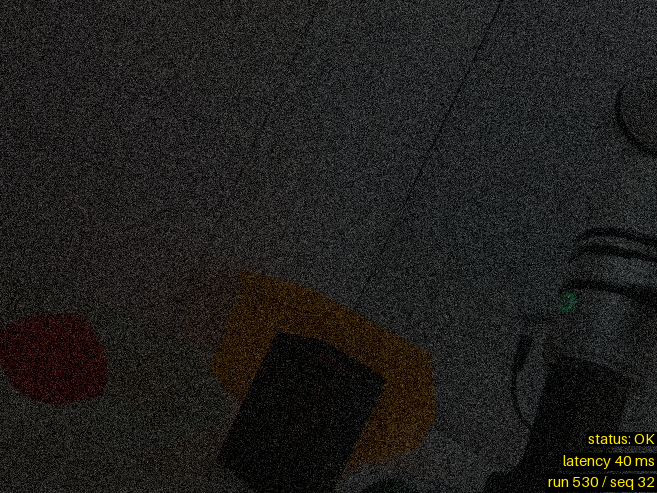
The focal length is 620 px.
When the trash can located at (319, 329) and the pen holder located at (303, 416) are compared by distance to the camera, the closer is the pen holder.
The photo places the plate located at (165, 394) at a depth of 50.0 cm.
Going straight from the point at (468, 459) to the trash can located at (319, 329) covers 35.7 cm.
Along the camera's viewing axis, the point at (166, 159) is 58.6 cm out.
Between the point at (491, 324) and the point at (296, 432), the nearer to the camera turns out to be the point at (296, 432).
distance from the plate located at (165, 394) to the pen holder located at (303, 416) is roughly 11.9 cm
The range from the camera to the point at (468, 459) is 82.6 cm.
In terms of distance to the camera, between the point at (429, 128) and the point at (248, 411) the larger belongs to the point at (429, 128).
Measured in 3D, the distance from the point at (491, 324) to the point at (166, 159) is 56.6 cm.
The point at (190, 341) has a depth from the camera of 73.0 cm.
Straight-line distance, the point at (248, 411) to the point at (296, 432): 4.4 cm.
